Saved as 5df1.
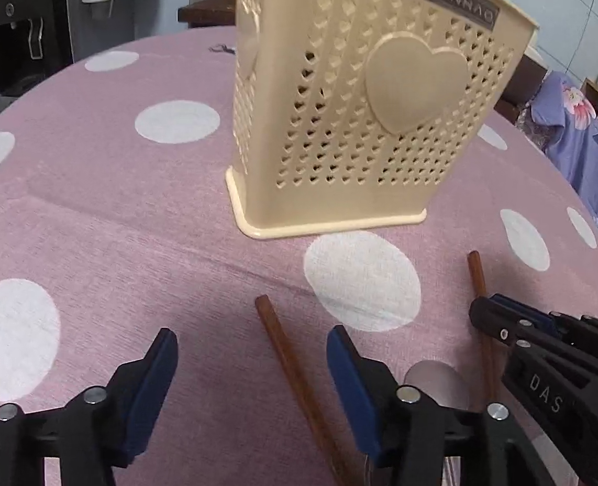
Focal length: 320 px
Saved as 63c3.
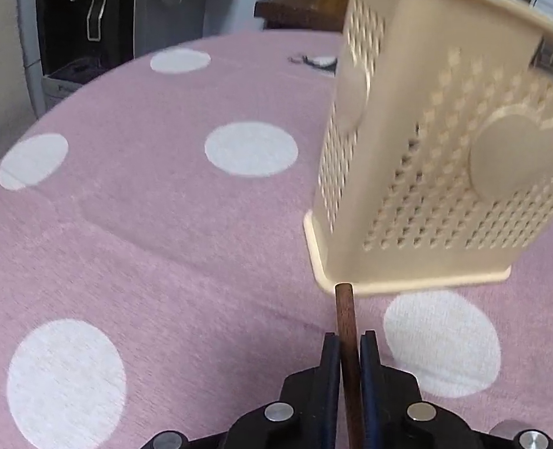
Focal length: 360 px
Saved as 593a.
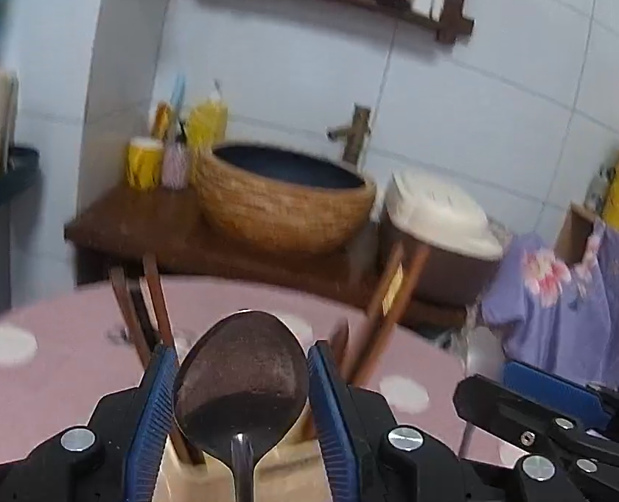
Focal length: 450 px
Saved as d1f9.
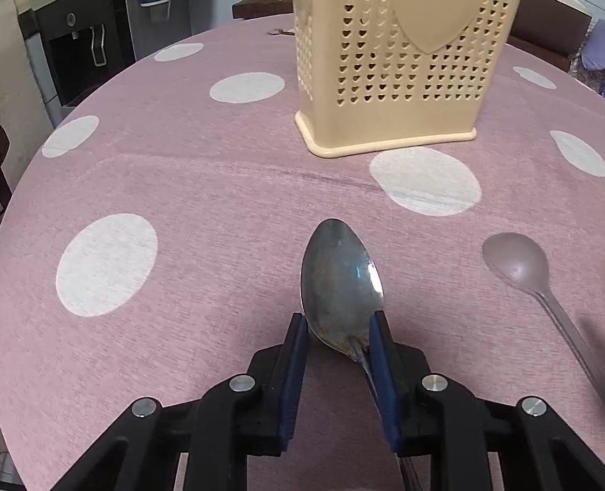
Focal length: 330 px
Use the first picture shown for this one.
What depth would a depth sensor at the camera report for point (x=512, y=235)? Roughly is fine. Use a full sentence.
The depth of point (x=512, y=235) is 9 in.
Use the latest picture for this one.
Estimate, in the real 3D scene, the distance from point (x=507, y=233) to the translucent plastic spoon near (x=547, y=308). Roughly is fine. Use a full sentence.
Measured in 3D, the distance from point (x=507, y=233) to the translucent plastic spoon near (x=547, y=308) is 2 in.
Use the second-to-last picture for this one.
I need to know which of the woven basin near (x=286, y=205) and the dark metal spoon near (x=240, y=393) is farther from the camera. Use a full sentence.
Looking at the woven basin near (x=286, y=205) and the dark metal spoon near (x=240, y=393), the one further back is the woven basin.
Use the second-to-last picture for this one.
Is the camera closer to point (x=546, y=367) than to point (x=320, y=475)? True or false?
false
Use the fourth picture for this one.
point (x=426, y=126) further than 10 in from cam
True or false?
false
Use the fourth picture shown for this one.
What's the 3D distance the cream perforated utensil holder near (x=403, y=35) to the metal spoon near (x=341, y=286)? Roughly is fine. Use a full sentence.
The estimated distance from the metal spoon near (x=341, y=286) to the cream perforated utensil holder near (x=403, y=35) is 5 in.
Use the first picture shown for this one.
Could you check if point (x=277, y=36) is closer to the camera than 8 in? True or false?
true
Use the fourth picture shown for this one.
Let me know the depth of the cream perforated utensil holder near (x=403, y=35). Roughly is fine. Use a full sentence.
The depth of the cream perforated utensil holder near (x=403, y=35) is 6 in.
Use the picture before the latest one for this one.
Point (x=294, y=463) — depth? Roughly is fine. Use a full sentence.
The distance between the lens and point (x=294, y=463) is 10 in.
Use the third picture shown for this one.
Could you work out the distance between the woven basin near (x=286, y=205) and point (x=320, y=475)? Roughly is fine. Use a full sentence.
The distance separating the woven basin near (x=286, y=205) and point (x=320, y=475) is roughly 22 in.
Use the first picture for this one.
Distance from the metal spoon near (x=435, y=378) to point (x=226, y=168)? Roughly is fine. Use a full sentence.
In the real scene, point (x=226, y=168) and the metal spoon near (x=435, y=378) are separated by 7 in, point to point.
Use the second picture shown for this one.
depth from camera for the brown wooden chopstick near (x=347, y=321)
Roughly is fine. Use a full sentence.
From where the picture was taken, the brown wooden chopstick near (x=347, y=321) is about 5 in away.
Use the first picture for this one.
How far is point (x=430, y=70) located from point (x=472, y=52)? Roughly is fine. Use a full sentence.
Measured in 3D, the distance from point (x=430, y=70) to point (x=472, y=52) is 1 in.
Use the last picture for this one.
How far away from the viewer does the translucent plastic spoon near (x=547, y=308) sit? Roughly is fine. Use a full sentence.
The translucent plastic spoon near (x=547, y=308) lies at roughly 5 in from the camera.
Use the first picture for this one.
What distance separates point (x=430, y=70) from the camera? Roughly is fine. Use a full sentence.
Along the camera's viewing axis, point (x=430, y=70) is 4 in out.
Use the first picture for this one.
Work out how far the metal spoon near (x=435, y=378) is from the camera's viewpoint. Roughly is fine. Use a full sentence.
Seen from the camera, the metal spoon near (x=435, y=378) lies at a depth of 6 in.
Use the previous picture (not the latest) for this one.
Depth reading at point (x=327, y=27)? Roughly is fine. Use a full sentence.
Judging by eye, point (x=327, y=27) is 42 in from the camera.
